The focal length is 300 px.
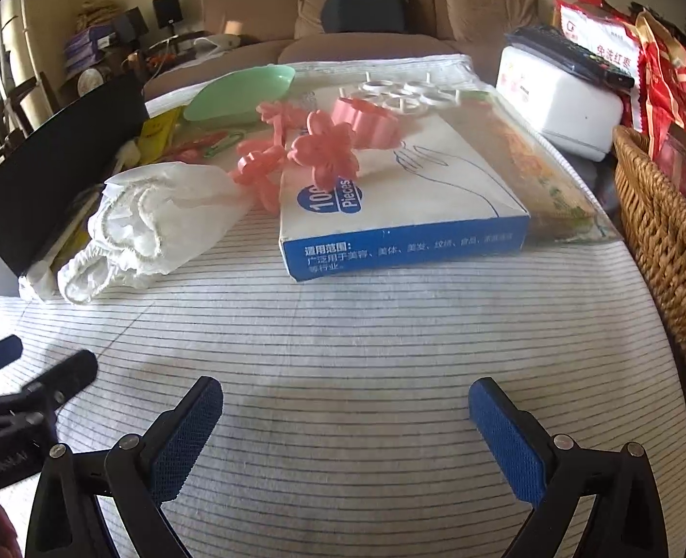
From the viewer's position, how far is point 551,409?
98 millimetres

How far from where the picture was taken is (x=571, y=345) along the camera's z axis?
4.53 inches

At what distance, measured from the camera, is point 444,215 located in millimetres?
138

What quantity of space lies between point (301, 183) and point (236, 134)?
0.495ft

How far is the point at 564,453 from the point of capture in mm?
53

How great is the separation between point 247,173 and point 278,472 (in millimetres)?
157

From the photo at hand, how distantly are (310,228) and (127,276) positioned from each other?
4.53 inches

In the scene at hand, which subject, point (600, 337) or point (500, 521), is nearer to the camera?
point (500, 521)

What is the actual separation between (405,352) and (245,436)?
76 millimetres

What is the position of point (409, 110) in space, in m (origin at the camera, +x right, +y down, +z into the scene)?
(0.055, -0.141, 0.218)

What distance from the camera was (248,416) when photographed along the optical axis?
0.359 feet

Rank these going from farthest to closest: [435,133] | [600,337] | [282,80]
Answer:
[282,80] → [435,133] → [600,337]

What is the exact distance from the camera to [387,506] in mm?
85

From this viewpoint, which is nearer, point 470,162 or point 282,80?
point 470,162

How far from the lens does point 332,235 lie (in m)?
0.133

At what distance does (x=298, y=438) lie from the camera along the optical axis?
104mm

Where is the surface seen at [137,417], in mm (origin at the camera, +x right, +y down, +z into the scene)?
(-99, 65, 107)

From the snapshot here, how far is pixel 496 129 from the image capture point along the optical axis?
0.238 meters

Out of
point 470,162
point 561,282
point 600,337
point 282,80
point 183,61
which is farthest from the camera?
point 183,61

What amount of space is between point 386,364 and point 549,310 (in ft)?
0.302

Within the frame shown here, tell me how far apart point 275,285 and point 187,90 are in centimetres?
56.0

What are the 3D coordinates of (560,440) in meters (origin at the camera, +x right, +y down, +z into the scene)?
(0.062, 0.045, 0.058)

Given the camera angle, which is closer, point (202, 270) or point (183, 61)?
point (202, 270)
